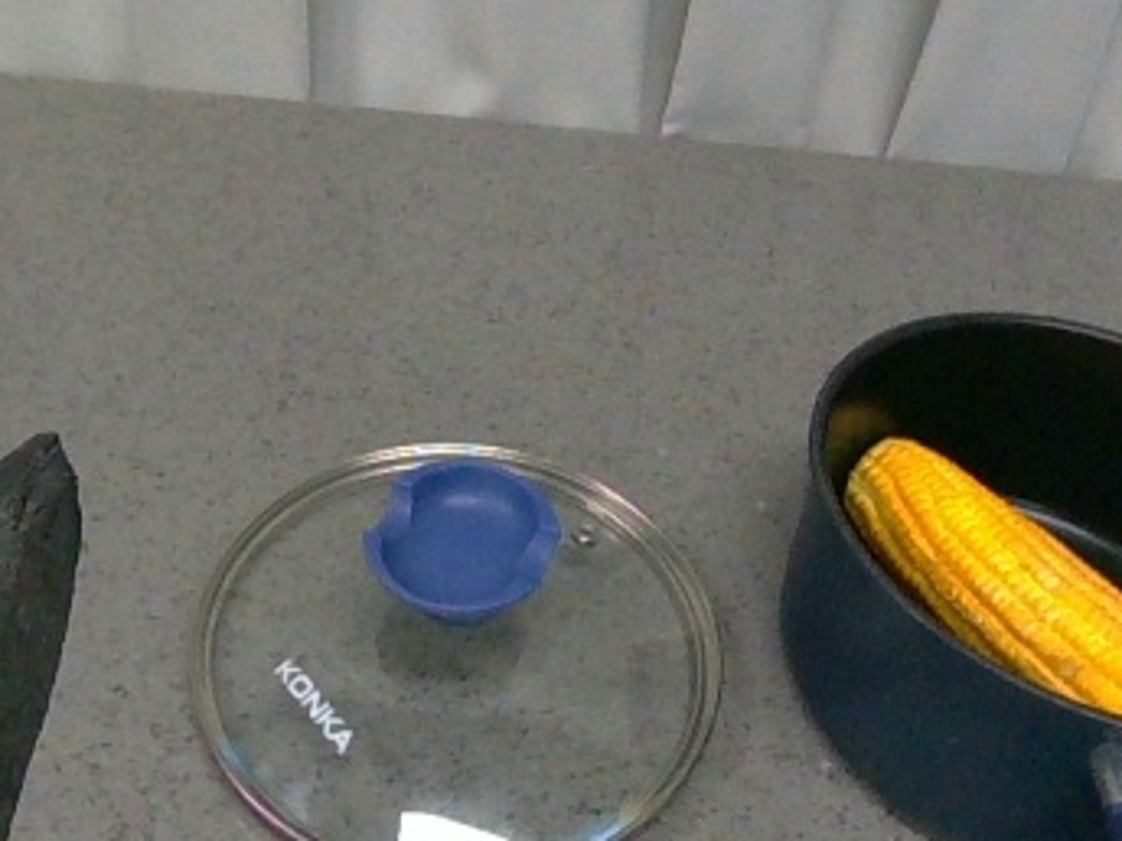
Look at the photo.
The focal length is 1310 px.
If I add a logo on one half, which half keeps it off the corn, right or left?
Left
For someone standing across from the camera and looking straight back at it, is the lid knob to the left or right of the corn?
Right
